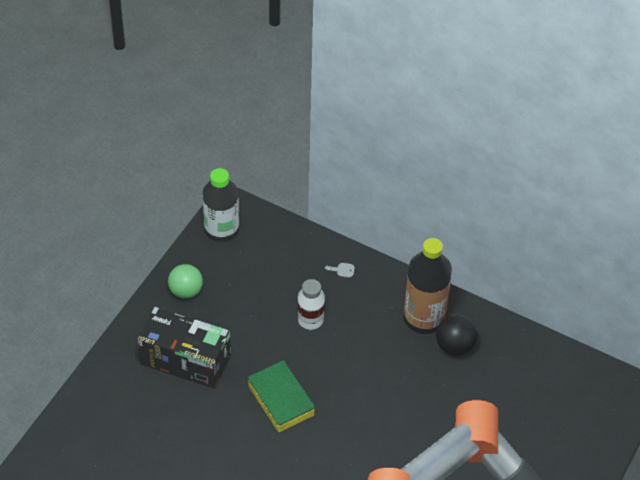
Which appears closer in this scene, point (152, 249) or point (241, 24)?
point (152, 249)

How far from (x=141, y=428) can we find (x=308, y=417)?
263 mm

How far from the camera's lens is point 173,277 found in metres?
2.75

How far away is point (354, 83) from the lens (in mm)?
3129

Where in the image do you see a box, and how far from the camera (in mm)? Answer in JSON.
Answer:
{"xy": [184, 347], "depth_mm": 2638}

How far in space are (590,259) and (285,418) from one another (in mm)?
809

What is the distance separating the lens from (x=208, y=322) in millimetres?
2758

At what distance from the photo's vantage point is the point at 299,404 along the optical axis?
2.63 metres

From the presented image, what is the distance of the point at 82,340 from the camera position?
11.467ft

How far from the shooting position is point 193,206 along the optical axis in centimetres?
372.0

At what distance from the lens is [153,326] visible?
266.1 centimetres

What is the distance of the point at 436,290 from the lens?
2.66 metres

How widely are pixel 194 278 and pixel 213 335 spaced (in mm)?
137

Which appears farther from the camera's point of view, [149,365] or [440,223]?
[440,223]

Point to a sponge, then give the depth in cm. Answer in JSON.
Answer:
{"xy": [281, 396], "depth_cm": 264.3}

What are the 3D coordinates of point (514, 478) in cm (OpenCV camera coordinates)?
(26.2, 32.1, 225.7)

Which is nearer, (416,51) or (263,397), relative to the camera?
(263,397)

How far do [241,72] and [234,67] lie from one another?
0.02 metres

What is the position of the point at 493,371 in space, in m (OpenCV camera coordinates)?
(0.281, 0.213, 2.711)
